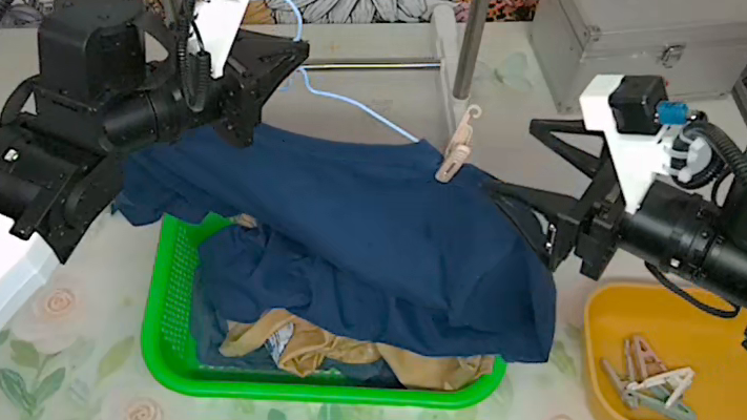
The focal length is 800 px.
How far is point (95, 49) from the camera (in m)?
0.494
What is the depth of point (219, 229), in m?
0.890
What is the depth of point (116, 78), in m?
0.519
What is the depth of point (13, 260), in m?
0.462
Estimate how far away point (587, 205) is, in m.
0.547
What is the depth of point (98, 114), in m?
0.508
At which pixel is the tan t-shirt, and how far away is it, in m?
(298, 351), 0.804 m
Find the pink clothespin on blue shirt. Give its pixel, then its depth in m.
(644, 359), 0.887 m
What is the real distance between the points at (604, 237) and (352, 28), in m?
0.787
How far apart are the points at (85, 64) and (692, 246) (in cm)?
41.3
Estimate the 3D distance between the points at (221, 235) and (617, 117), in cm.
48.8
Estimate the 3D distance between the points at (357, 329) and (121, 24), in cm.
43.9
